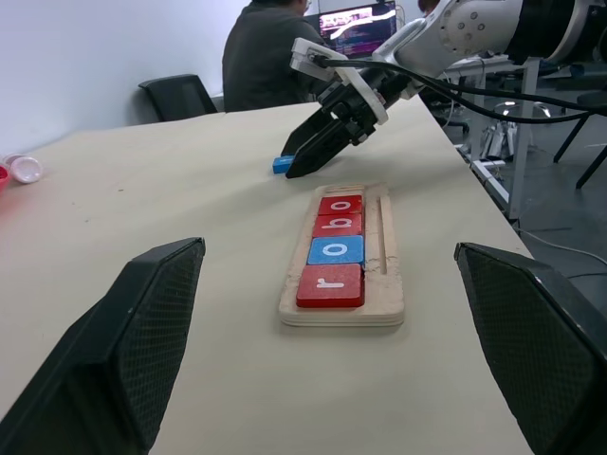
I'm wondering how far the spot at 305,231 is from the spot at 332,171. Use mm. About 124 millimetres apart.
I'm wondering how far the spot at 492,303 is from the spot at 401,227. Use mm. About 174 millimetres apart.
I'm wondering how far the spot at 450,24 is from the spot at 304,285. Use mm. About 255 millimetres apart.
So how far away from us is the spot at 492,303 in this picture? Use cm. Estimated at 8.4 centimetres.
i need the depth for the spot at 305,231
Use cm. Somewhere near 25.6 centimetres.
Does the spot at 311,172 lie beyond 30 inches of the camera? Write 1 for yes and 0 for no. 0
